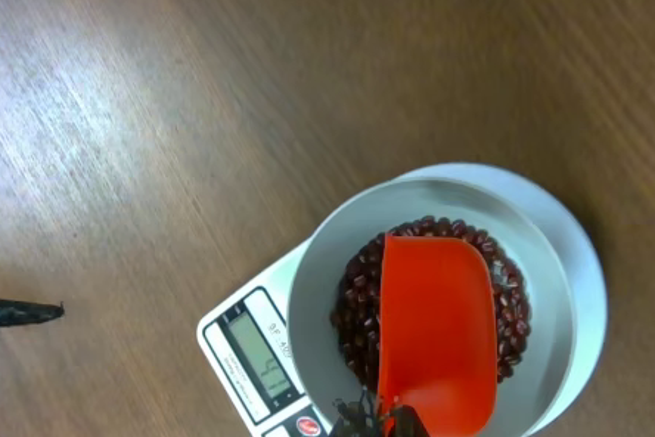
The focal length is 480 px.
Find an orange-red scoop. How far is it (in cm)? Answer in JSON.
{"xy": [438, 315], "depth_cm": 11.0}
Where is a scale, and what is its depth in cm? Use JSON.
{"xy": [241, 329], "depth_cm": 28.9}
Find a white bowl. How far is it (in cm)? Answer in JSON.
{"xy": [406, 200], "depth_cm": 21.9}
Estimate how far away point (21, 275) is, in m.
0.346
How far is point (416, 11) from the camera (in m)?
0.286
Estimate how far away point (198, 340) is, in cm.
31.5
